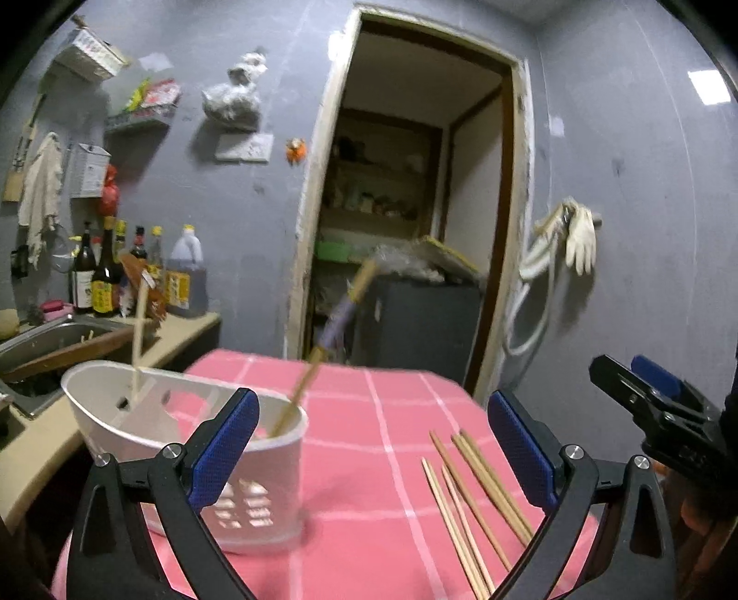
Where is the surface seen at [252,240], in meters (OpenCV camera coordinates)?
(-0.341, -0.206, 0.749)

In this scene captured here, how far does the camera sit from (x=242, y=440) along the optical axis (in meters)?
0.091

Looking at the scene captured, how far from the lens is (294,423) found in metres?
0.160

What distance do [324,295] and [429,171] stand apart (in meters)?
1.261

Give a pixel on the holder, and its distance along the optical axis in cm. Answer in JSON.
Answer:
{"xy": [265, 478], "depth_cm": 13.6}

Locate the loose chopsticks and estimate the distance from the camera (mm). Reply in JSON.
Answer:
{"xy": [473, 503], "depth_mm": 232}

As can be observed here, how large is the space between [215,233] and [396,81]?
171.7cm

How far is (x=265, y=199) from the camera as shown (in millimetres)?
730

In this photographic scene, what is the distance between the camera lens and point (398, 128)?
193.2 cm

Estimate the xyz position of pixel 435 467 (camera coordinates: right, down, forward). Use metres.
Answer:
(0.077, 0.185, 0.294)

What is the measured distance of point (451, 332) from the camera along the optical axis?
1.342 m

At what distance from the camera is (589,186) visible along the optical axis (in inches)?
25.82

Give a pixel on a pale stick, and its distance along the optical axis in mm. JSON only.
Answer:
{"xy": [138, 341], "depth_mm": 162}

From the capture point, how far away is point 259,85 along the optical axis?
0.632 m

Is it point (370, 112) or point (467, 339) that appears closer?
point (467, 339)

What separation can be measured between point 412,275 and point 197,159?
105.4 centimetres

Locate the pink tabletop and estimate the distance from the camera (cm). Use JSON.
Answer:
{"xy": [369, 461], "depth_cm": 29.3}

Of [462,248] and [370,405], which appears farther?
[462,248]

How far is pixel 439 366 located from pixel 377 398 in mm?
996

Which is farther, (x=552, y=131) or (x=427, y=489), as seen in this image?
(x=552, y=131)

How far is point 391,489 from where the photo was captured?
0.828 ft
